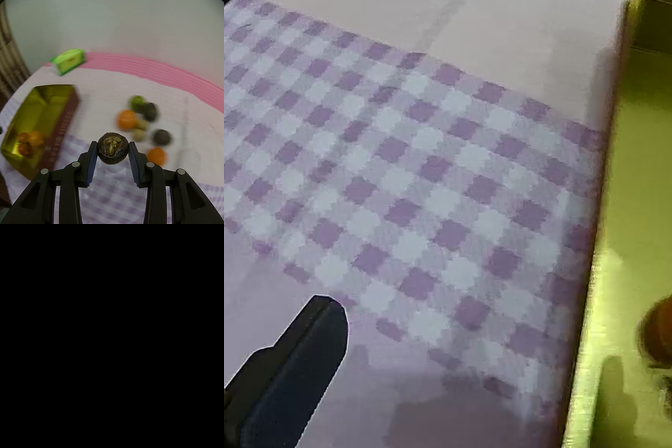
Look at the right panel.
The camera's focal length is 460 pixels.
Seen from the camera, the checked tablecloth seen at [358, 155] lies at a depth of twenty-three centimetres.
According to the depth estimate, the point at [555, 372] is eighteen centimetres from the camera.
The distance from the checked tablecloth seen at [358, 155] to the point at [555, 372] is fourteen centimetres.
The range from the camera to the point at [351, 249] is twenty-one centimetres.
